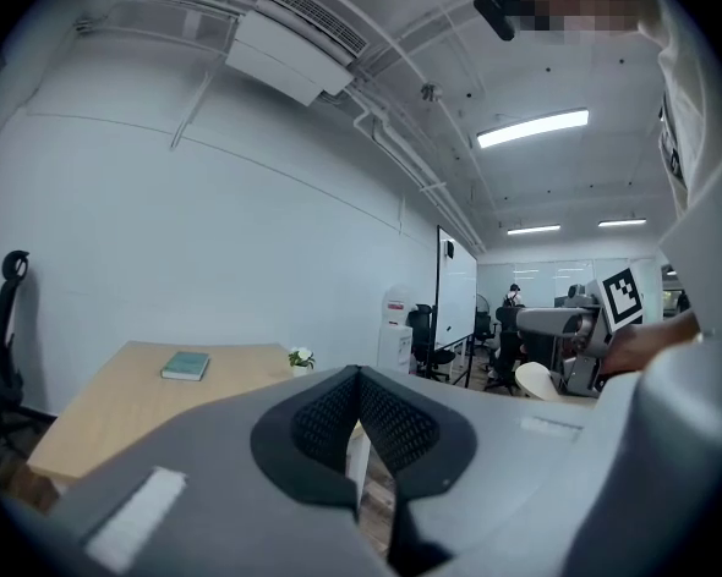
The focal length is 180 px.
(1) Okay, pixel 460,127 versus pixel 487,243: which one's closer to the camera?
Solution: Pixel 460,127, by the look of it.
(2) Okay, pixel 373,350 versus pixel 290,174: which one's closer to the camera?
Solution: Pixel 290,174, by the look of it.
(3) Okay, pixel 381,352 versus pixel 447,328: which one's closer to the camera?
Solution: Pixel 447,328, by the look of it.
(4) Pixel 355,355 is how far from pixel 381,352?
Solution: Close to 0.38m.
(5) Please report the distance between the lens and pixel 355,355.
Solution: Pixel 355,355 sits about 1.89m away.
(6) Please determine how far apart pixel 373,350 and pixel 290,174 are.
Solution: roughly 2.00m
